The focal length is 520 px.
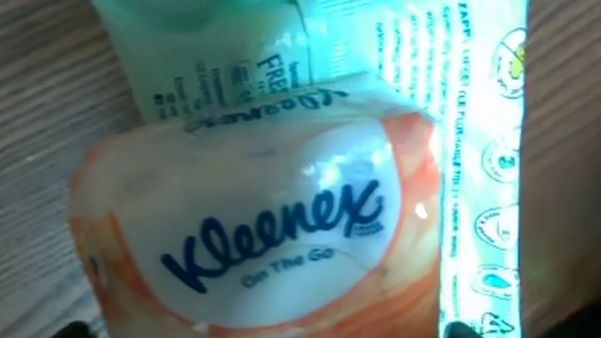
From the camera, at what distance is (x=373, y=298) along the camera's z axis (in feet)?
0.265

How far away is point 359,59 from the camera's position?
0.089 metres

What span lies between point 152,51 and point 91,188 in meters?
0.024

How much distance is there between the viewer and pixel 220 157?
72 mm

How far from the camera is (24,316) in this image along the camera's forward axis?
19.9 cm

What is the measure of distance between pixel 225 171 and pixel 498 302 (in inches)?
3.80

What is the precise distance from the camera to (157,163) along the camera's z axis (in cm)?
7.3

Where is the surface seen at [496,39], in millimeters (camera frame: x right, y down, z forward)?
(34, -23, 94)

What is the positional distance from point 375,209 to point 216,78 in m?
0.033

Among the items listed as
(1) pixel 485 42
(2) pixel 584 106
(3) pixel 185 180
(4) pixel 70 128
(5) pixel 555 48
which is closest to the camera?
(3) pixel 185 180

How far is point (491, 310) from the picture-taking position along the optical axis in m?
0.140

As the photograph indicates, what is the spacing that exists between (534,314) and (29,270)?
28.2cm

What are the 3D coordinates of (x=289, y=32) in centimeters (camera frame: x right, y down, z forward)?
(-0.2, -2.2, 8.4)

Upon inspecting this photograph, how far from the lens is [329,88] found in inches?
3.37

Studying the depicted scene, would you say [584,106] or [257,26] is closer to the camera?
[257,26]

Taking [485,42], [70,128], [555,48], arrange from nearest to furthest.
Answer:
[485,42] < [70,128] < [555,48]

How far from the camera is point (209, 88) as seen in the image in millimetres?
85

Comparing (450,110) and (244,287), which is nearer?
(244,287)

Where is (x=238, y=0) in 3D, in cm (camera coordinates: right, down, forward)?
(-1.0, -2.7, 8.4)

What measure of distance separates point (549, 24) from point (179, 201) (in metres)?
0.225

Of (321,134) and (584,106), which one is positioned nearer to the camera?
(321,134)

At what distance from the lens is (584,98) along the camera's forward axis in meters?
0.268
